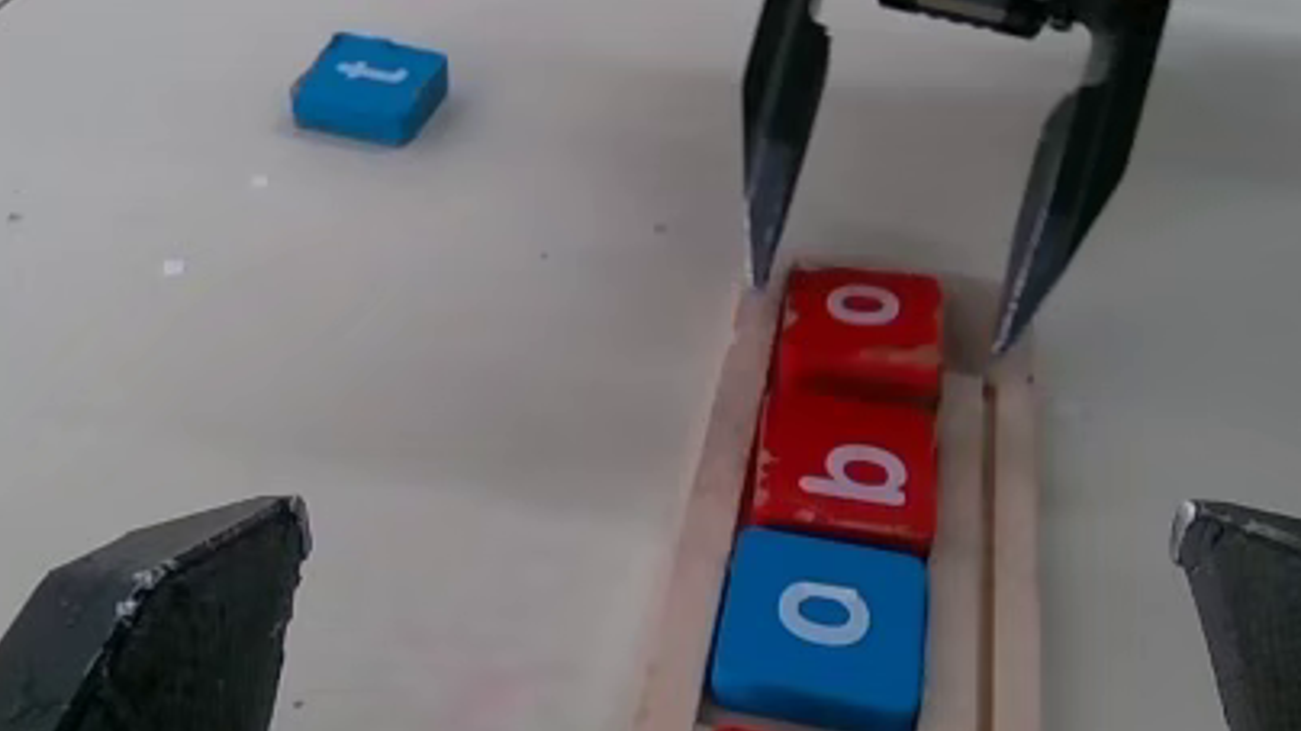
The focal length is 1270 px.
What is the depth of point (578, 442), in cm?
23.7
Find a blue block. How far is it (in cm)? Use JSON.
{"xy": [826, 623], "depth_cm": 19.7}
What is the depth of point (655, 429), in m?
0.241
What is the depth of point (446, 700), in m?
0.195
